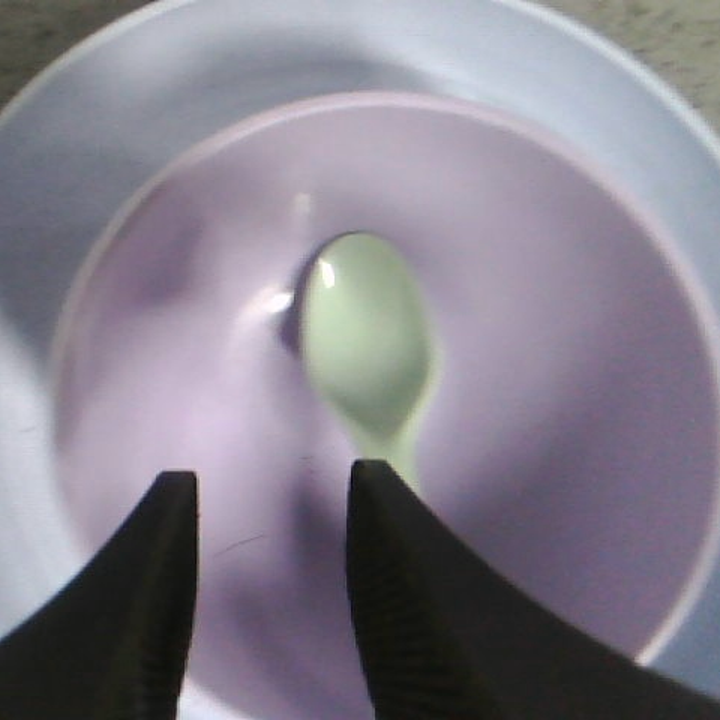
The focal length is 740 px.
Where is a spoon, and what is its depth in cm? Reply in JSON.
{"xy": [369, 338], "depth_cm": 19.0}
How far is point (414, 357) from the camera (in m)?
0.191
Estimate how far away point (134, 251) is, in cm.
15.7
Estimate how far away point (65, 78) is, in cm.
17.0
